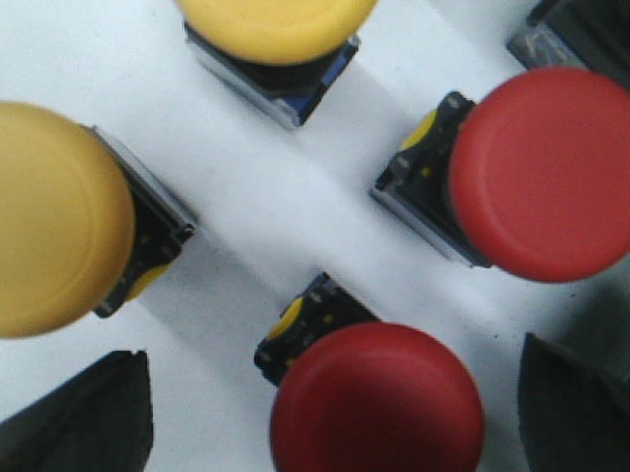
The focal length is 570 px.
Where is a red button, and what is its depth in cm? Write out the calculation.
Location: (376, 434)
Edges: (271, 430), (482, 430)
Span in the image = 482 - 271 = 211 px
Actual span ≈ 3.7 cm
Distance from the camera = focal length × actual span / span in the image = 570 × 3.7 / 211 = 10.0 cm
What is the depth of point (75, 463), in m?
0.08
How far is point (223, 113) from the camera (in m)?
0.17
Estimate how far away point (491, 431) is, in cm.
18.3
